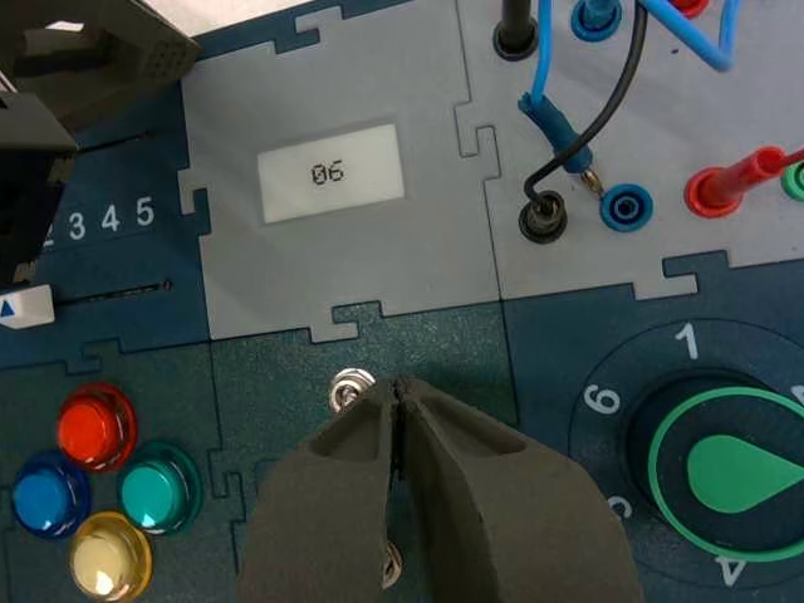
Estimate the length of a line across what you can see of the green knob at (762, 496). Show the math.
True size ≈ 3.9 cm
Edge pixels: (736, 559), (802, 406)
Size in the image = √((802 - 736)² + (559 - 406)²) = 167 px
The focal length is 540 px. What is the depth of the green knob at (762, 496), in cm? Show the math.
Depth = focal length · true size / size in the image = 540 · 3.9 / 167 = 12.6 cm
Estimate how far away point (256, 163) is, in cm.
18.2
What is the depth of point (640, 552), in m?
0.149
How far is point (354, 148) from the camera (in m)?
0.174
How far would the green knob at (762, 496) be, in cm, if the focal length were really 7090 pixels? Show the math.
Depth = focal length · true size / size in the image = 7090 · 3.9 / 167 = 165.6 cm
